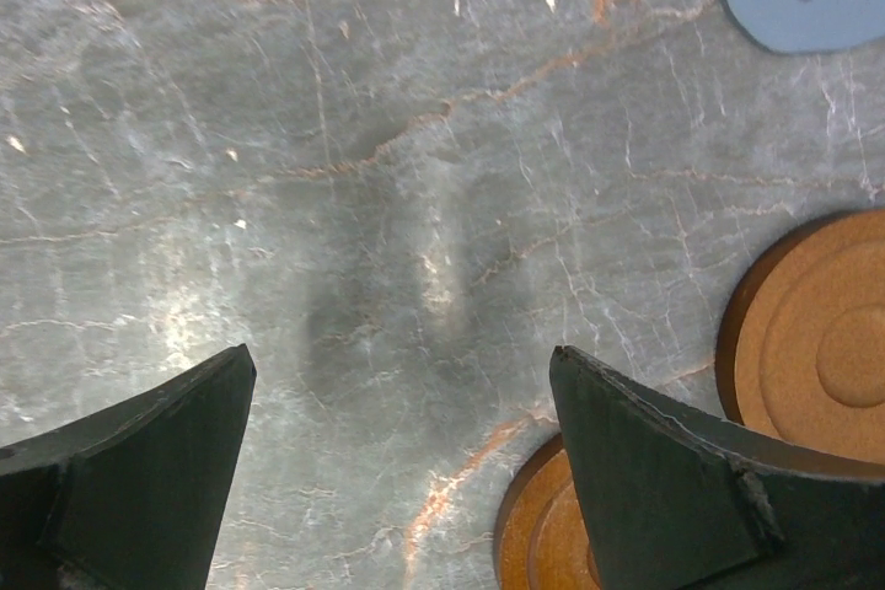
Operator: If a hook dragged the grey-blue coaster @ (793, 25) horizontally until it reached the nearer side edge of the picture, would it move right or left?
Robot: Right
Operator: Hooking the grey-blue coaster @ (793, 25) and towing it leftward across the picture would take it which way, toward the centre or away from the centre?
Robot: Toward the centre
